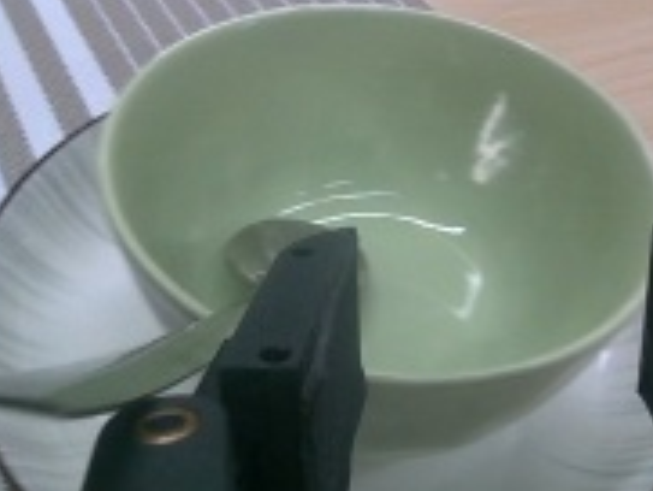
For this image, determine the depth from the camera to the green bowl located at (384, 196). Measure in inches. 9.0 in
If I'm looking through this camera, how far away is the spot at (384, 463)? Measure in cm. 19.6 cm
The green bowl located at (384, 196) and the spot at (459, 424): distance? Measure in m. 0.097 m
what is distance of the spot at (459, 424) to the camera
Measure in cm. 14.6 cm
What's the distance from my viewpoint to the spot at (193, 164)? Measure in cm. 19.8 cm
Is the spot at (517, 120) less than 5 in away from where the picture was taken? no
